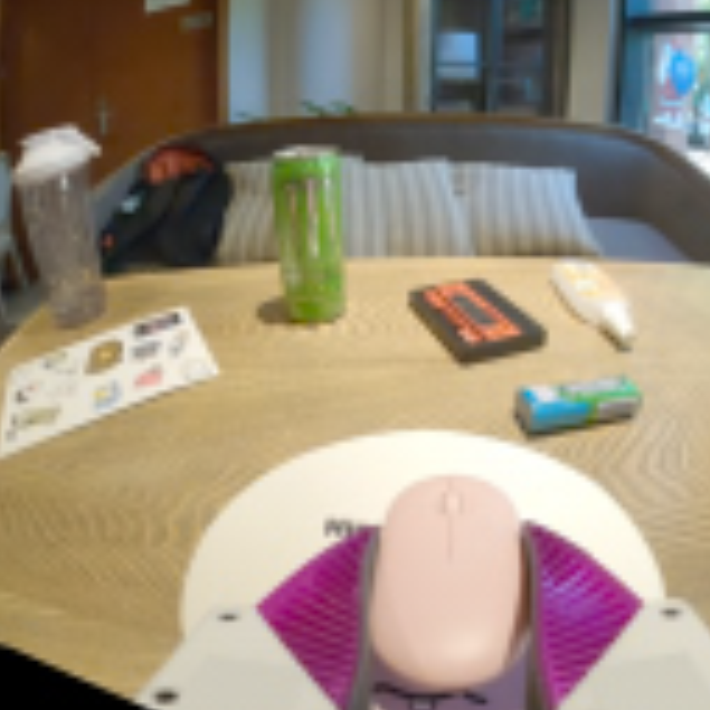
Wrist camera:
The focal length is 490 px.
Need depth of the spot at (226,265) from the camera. 1.248 m
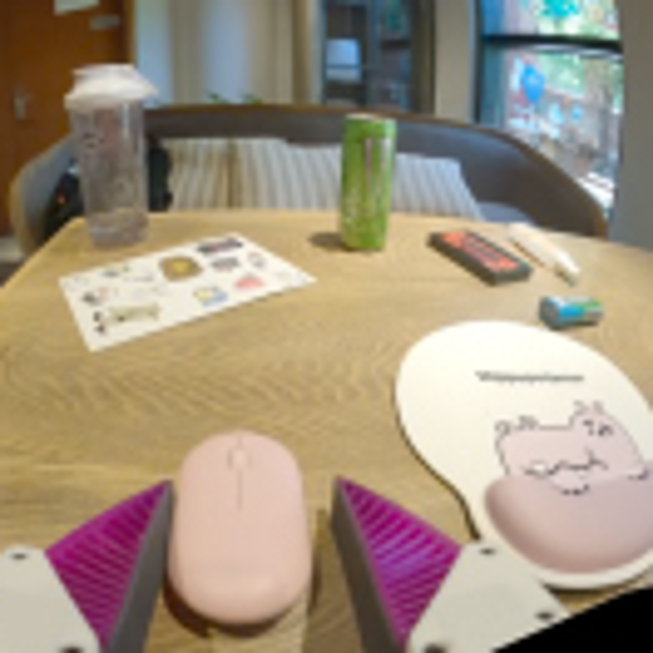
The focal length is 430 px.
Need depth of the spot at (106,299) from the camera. 0.354 m
